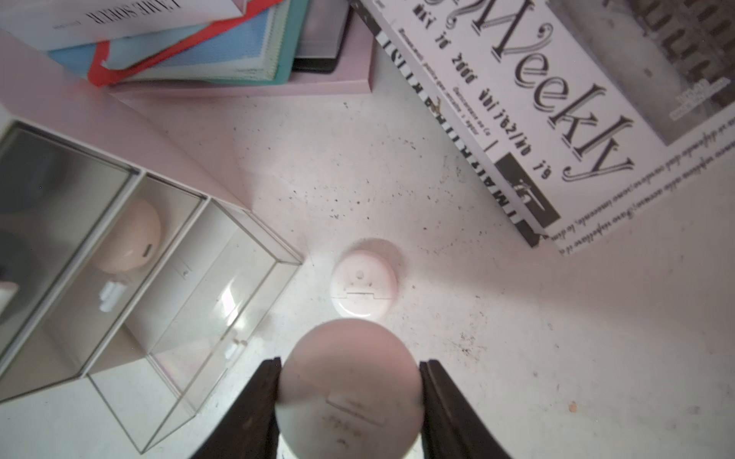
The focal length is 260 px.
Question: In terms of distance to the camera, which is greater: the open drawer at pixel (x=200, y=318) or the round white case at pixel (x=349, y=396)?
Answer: the open drawer

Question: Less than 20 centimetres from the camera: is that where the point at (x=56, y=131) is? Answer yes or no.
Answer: yes

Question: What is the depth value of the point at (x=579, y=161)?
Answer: about 14.2 centimetres

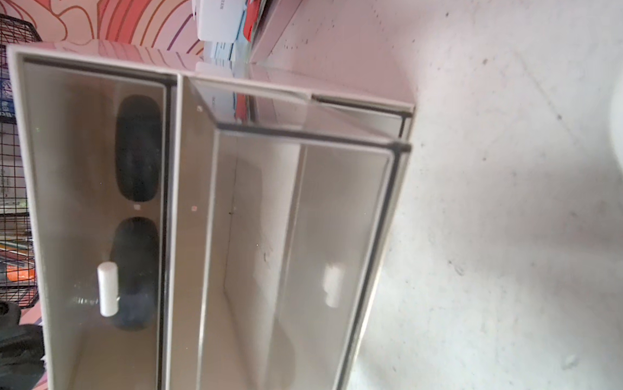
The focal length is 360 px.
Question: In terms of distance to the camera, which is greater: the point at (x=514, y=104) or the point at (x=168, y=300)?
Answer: the point at (x=168, y=300)

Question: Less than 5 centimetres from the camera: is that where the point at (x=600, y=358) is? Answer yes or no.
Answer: no

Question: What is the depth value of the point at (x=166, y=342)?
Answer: about 15.8 centimetres

